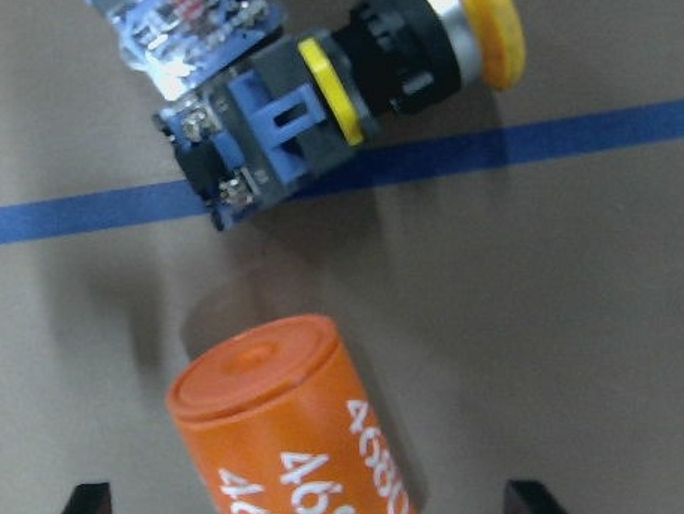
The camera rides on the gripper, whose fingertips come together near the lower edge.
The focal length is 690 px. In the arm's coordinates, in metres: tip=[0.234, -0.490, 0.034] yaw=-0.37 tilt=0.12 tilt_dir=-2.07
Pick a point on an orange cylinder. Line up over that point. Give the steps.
Orange cylinder: at (273, 414)
Spot straight below the gripper: (311, 494)
Offset right in the picture ≈ -0.009 m
Offset up in the picture ≈ 0.023 m
Picture right, in the arm's axes = (cos(yaw), sin(yaw)) = (cos(-0.37), sin(-0.37)) = (0.932, -0.362)
Picture up, in the arm's axes = (-sin(yaw), cos(yaw)) = (0.362, 0.932)
Move = offset right · picture right + offset up · picture up = -0.009 · (0.932, -0.362) + 0.023 · (0.362, 0.932) = (0.000, 0.025) m
New position = tip + move = (0.234, -0.490) + (0.000, 0.025) = (0.234, -0.465) m
Distance to move = √(0.000² + 0.025²) = 0.025 m
Lined up already (within 0.02 m)? 0.025 ≥ 0.02, so no
